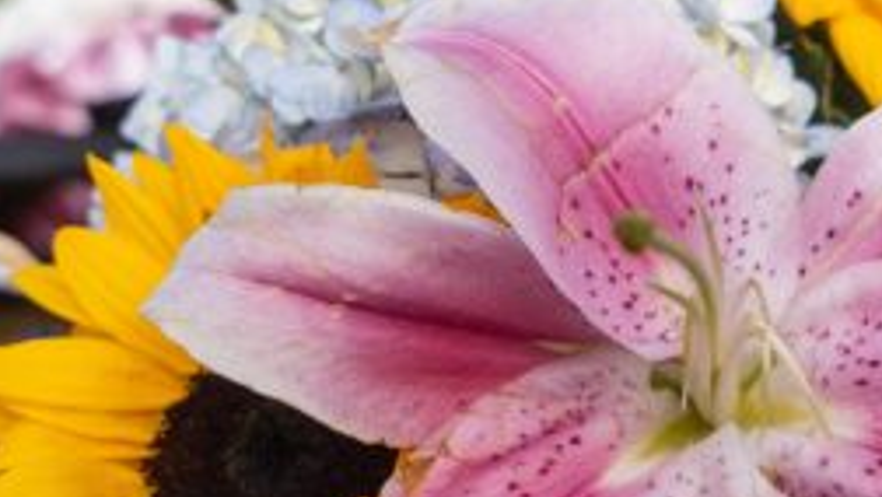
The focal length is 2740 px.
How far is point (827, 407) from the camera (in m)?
0.478
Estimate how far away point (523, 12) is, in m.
0.462
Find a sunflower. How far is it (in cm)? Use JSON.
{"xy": [145, 495], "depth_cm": 50.3}
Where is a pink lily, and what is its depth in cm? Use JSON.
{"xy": [677, 428], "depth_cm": 48.3}
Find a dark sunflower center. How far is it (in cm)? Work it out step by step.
Location: (253, 481)
Opposite edges: (148, 467), (376, 491)
Size in the image = sqrt((376 - 148)^2 + (491 - 467)^2) = 229 px
True size: about 4.2 cm
Depth = focal length * true size / size in the image = 2740 * 4.2 / 229 = 50.3 cm
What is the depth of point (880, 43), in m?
0.583
